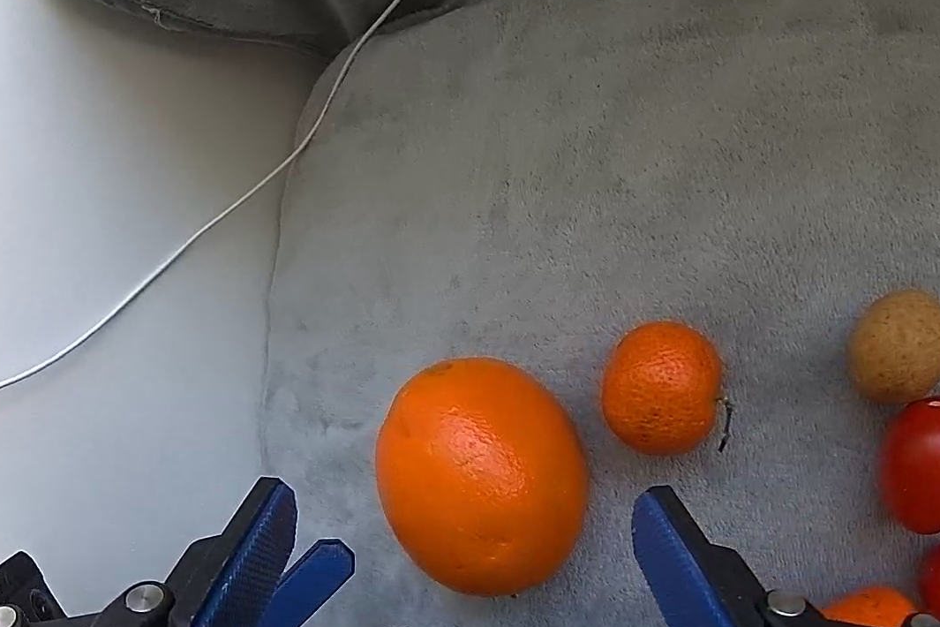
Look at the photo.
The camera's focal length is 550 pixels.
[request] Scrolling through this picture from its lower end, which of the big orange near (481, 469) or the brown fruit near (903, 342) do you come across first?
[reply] the big orange
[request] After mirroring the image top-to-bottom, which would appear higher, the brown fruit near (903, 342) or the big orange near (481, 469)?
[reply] the big orange
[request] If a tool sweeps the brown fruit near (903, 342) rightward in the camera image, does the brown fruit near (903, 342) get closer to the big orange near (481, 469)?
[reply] no
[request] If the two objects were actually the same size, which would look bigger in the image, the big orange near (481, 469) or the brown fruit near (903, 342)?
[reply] the brown fruit
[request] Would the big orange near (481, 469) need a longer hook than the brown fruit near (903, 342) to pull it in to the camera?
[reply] yes
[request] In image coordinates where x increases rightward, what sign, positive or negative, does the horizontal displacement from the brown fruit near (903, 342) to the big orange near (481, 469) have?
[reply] negative
